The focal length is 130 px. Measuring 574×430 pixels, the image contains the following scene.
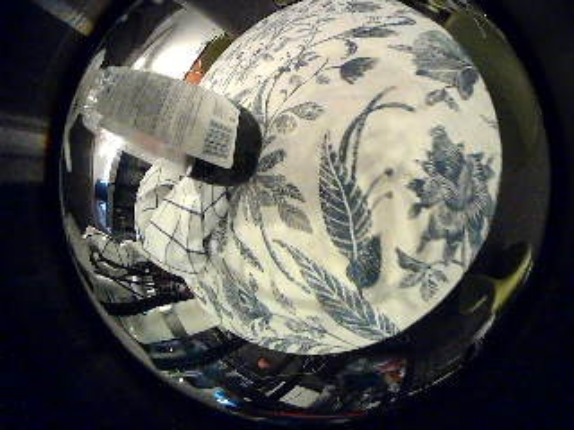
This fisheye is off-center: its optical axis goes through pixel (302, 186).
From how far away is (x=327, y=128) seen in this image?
100 mm

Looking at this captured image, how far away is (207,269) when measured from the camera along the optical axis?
0.159m

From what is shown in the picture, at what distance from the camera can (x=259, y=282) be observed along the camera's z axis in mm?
107

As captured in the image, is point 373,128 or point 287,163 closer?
point 373,128

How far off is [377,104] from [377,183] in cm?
5.8

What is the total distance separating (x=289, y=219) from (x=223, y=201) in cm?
8.8

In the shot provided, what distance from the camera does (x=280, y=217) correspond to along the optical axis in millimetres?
107

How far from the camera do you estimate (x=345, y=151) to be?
9.0 cm

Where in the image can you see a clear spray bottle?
(162, 113)

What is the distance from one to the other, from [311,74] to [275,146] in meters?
0.085

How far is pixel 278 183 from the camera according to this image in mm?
113

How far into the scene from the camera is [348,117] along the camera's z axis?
93 mm

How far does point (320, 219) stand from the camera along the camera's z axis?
0.299ft

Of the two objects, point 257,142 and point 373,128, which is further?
point 257,142

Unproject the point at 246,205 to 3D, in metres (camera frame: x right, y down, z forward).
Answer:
(-0.059, 0.026, 0.128)

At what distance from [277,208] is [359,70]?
14.1 centimetres

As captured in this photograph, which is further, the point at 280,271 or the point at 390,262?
the point at 280,271

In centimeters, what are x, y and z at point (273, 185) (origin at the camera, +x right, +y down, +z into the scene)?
(-2.7, 0.5, 11.5)
